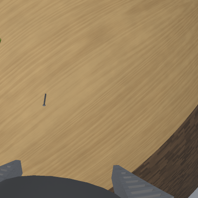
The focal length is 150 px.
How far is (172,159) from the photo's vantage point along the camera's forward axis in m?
1.842

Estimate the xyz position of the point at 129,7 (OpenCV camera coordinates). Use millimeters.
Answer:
(71, -199, 285)

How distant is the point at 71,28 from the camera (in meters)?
0.253

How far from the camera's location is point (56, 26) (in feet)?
0.792

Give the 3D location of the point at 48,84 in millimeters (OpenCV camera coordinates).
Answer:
(-93, -26, 264)

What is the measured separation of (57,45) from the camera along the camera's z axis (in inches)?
9.93

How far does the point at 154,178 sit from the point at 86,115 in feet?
6.563

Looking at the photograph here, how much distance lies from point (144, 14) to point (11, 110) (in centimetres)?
35.3

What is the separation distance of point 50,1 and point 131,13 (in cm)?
17.2

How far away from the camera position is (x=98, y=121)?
1.072ft

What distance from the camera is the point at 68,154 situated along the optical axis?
1.054ft

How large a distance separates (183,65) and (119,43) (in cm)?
23.2

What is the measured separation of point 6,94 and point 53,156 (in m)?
0.167

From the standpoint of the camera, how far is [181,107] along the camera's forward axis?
440 mm

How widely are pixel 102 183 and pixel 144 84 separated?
0.295 metres

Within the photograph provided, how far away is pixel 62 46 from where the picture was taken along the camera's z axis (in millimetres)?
256

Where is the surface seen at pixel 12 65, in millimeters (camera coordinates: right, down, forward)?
(-150, -60, 228)

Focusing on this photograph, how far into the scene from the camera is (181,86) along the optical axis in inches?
16.31
